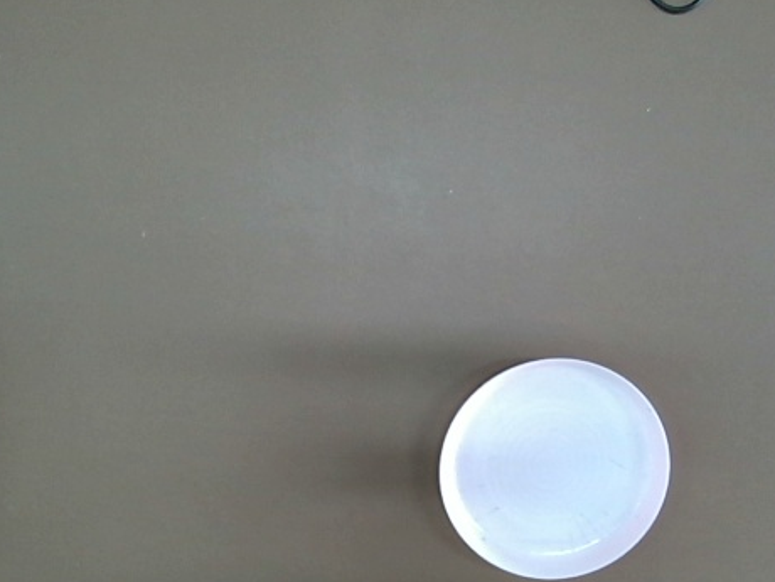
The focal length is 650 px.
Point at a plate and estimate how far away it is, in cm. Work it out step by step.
Location: (555, 449)
Edge pixels: (440, 468), (669, 468)
Size in pixels = 669 - 440 = 229 px
Real size ≈ 18.6 cm
Depth = focal length * real size / size in pixels = 650 * 18.6 / 229 = 52.8 cm
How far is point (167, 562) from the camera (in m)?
0.56
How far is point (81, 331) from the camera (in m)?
0.52
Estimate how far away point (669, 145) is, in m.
0.49
